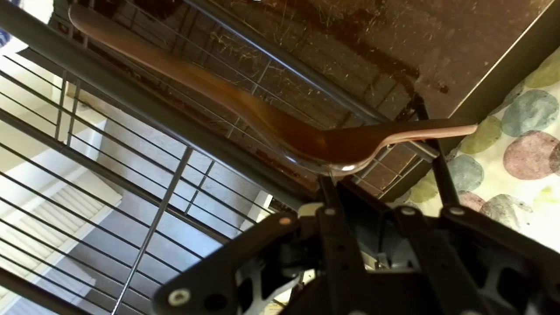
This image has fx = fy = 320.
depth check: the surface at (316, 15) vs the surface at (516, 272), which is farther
The surface at (316, 15)
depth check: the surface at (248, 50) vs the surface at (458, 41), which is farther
The surface at (248, 50)
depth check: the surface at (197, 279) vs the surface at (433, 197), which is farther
The surface at (433, 197)
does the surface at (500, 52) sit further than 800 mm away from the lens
Nope
